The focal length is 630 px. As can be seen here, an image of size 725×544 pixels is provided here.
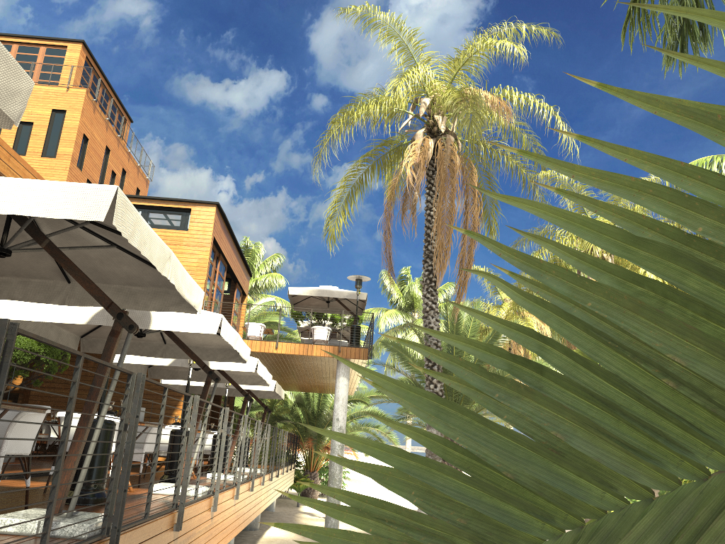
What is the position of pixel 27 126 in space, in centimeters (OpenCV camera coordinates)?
(-1454, -579, 2723)

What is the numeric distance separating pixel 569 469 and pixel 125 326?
4283mm

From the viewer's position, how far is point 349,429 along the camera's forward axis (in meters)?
30.0

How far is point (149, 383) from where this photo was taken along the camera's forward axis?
16.4 meters

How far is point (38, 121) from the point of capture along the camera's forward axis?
27.2m

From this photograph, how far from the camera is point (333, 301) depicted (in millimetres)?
20184

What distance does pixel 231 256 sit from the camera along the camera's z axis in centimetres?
2086

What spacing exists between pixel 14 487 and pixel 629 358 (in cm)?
761

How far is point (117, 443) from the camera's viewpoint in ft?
12.8

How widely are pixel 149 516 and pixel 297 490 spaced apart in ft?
76.6

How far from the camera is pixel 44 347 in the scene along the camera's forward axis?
1109 cm

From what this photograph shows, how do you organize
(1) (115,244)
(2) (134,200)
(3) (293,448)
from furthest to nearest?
(3) (293,448)
(2) (134,200)
(1) (115,244)

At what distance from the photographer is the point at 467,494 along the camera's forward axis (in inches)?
19.0

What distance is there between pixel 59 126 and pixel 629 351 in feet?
100

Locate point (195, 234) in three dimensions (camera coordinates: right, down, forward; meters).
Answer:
(-4.69, -0.73, 17.67)

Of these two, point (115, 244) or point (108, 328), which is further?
point (108, 328)

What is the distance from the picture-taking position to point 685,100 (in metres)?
0.38

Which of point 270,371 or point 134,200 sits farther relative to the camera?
point 270,371

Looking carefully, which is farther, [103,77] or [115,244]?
[103,77]

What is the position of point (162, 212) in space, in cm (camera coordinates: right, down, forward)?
(-573, -137, 1800)

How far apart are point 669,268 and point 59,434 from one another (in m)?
7.05

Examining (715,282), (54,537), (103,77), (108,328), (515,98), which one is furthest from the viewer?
(103,77)

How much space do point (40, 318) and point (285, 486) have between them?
46.7ft
